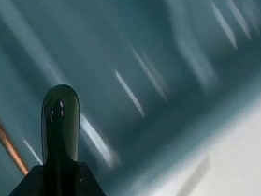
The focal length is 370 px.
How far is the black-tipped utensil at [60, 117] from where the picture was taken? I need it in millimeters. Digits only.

130

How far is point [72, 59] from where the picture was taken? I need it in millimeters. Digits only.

361

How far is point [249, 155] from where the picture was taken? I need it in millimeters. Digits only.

428

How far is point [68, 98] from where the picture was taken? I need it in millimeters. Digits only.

132

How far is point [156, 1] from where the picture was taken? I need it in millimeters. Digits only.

365

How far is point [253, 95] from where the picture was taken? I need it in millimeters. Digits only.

335

